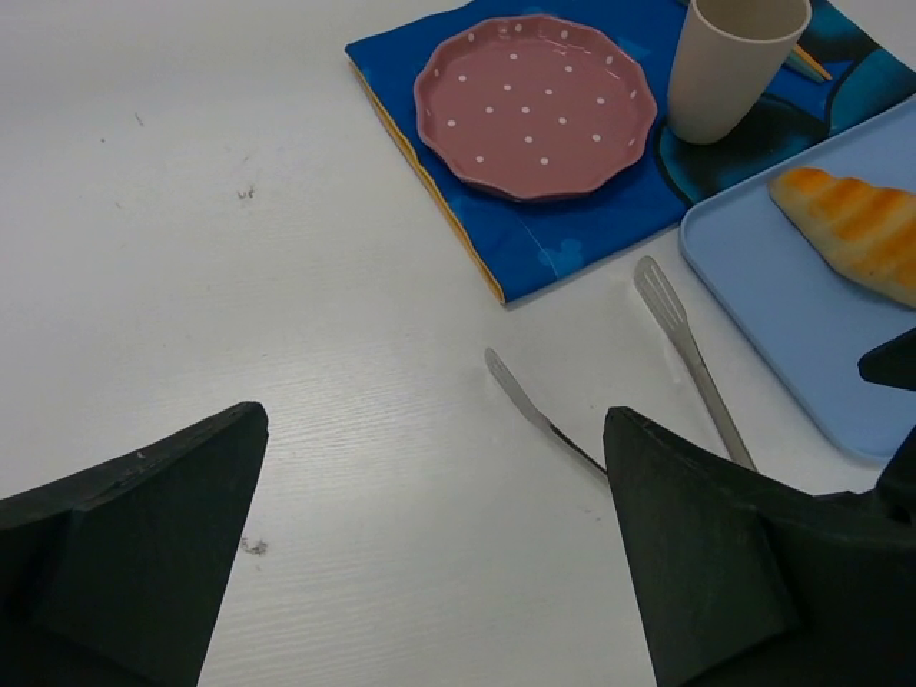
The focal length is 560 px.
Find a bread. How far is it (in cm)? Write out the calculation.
Location: (856, 222)
Opposite edges: (836, 270), (858, 180)
Size in the image = √((858 − 836)² + (270 − 180)²) = 93 px
Real size ≈ 6.6 cm
Distance from the camera = focal length × real size ÷ size in the image = 560 × 6.6 ÷ 93 = 39.7 cm
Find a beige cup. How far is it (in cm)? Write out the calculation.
Location: (736, 43)
Opposite edges: (676, 55), (773, 77)
Size in the image = √((773 − 676)² + (77 − 55)²) = 99 px
Real size ≈ 6.9 cm
Distance from the camera = focal length × real size ÷ size in the image = 560 × 6.9 ÷ 99 = 39.0 cm
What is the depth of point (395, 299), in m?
0.408
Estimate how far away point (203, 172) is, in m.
0.453
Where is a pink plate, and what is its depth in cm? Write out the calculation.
Location: (536, 108)
Opposite edges: (418, 119), (651, 96)
Size in the image = √((651 − 418)² + (119 − 96)²) = 234 px
Real size ≈ 19.0 cm
Distance from the camera = focal length × real size ÷ size in the image = 560 × 19.0 ÷ 234 = 45.5 cm
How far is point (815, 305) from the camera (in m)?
0.402
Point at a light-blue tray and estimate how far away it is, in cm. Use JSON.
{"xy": [809, 321], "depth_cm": 39.7}
